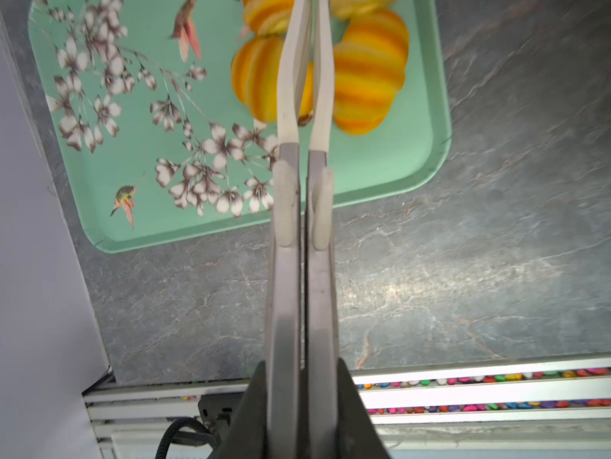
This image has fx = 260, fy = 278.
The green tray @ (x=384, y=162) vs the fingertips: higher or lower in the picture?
higher
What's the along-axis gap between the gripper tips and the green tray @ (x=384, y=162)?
0.195 meters
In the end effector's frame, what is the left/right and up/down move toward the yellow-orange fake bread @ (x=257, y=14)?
left by 0.030 meters, up by 0.144 meters
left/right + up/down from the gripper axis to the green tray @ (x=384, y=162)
right by 0.092 meters, up by 0.026 meters
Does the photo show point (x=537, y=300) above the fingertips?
yes
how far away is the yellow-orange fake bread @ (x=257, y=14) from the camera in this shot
0.237 meters
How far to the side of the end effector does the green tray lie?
right by 0.092 meters
